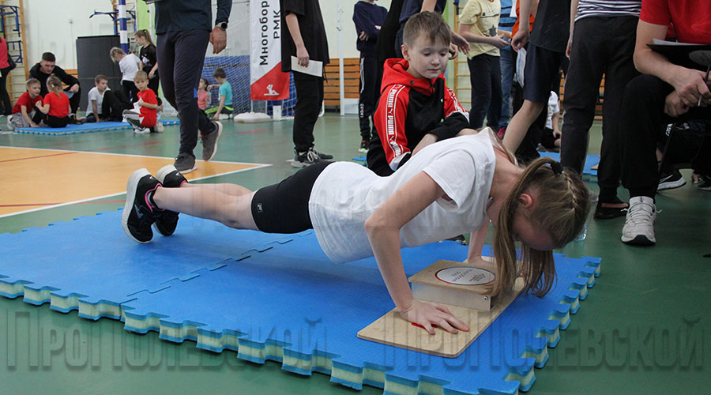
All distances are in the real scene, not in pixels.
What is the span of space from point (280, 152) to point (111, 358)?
3.94 metres

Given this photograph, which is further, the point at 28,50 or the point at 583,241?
the point at 28,50

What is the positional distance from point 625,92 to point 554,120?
2.79 meters

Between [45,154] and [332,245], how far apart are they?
4.55 m

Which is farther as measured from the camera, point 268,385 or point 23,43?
point 23,43

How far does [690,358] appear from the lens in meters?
1.32

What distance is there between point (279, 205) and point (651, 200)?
5.05 ft

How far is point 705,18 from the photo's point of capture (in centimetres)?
218

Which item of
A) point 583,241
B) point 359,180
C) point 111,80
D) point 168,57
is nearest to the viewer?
point 359,180

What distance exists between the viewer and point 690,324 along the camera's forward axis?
150cm

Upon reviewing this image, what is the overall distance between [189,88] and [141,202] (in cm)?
184

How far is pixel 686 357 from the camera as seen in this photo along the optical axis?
1.33 m

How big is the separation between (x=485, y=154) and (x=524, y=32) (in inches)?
73.4

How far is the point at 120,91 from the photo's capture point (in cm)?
942

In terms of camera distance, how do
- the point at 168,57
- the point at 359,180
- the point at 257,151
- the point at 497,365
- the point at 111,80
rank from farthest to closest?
the point at 111,80 > the point at 257,151 > the point at 168,57 > the point at 359,180 > the point at 497,365

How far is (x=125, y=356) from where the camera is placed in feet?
4.50

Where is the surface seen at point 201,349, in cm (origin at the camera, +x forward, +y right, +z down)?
(140, -38, 37)

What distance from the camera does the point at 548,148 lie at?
4785mm

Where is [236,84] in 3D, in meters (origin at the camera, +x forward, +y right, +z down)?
(9.75, -2.02, -1.93)

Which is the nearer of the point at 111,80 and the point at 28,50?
the point at 111,80

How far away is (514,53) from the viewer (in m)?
5.22

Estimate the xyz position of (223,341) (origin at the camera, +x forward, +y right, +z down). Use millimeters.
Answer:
(1391, -319, 350)

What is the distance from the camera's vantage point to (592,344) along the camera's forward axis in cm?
140
